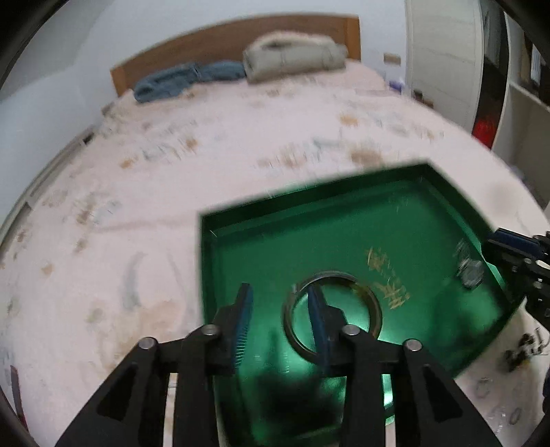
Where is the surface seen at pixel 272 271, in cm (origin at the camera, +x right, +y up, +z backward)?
(-0.6, -3.4, -18.9)

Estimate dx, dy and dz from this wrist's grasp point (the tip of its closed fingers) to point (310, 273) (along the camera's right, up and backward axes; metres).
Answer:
(0.027, 0.000, -0.052)

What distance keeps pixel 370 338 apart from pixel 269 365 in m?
0.10

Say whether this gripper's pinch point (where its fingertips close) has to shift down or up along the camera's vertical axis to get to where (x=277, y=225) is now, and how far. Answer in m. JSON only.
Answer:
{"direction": "up", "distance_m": 0.043}

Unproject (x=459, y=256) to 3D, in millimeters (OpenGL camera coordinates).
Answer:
(190, -24, -162)

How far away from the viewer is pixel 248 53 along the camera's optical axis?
0.80m

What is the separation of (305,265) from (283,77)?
1.01 m

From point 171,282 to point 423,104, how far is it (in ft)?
5.47

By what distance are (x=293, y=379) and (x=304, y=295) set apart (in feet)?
0.23

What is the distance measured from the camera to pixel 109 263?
0.21 metres

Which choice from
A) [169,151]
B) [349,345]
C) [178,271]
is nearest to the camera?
[349,345]

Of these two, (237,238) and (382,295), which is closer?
(382,295)

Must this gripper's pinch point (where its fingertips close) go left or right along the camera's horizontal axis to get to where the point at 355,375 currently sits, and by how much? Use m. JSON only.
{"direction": "right", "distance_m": 0.025}

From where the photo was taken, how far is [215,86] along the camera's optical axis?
888 mm

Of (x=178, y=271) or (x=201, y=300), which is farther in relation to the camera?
(x=178, y=271)

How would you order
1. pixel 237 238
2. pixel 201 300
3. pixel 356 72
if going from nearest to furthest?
pixel 201 300
pixel 237 238
pixel 356 72

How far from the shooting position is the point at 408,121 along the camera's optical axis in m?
0.43

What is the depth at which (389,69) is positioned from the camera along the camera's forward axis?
1122mm

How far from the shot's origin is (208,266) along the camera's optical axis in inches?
7.11

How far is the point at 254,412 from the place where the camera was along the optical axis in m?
0.11

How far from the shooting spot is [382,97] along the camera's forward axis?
604 millimetres

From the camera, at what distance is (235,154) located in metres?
0.34

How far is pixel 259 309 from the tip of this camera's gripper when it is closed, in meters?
0.05

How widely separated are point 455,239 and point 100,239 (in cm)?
48.5

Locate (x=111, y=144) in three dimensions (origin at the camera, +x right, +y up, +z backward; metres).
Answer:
(-0.730, 0.389, -0.644)

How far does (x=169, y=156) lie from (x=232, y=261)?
326 millimetres

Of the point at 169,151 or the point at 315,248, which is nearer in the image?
the point at 315,248
